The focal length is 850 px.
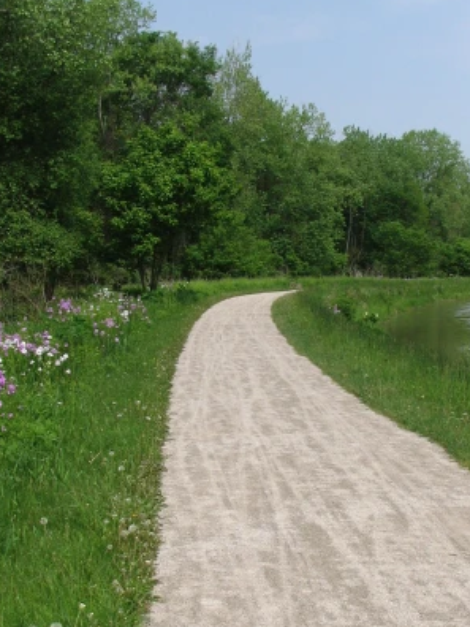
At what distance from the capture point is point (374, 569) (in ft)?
16.0

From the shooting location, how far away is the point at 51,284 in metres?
27.8

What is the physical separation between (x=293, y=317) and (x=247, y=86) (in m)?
43.7

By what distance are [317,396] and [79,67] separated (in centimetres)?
1750

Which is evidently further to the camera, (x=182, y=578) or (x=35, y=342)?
(x=35, y=342)

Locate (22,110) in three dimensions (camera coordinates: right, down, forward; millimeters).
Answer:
(-6553, -6235, 27676)

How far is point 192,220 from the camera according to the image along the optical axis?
26.7m

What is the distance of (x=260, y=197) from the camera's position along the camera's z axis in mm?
65407

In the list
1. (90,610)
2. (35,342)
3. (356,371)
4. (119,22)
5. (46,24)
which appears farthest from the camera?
(119,22)

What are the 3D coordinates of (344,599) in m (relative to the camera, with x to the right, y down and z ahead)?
(0.59, 1.54, 4.44)

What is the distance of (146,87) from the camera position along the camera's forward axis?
49703 millimetres

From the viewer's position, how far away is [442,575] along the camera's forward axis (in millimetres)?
4765

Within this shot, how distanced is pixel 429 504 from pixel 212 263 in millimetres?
44655

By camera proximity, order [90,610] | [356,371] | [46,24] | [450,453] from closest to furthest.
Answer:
[90,610] → [450,453] → [356,371] → [46,24]

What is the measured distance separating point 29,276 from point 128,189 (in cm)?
394

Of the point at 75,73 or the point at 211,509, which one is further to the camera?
the point at 75,73

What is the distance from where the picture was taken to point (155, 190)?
1018 inches

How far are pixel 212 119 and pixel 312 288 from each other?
19242mm

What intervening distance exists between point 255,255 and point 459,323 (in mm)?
21042

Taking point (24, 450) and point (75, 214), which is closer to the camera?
point (24, 450)

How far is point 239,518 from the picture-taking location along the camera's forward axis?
597 centimetres

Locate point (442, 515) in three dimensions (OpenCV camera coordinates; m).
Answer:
(1.51, 1.46, 5.99)

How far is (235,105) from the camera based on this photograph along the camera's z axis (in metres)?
64.8
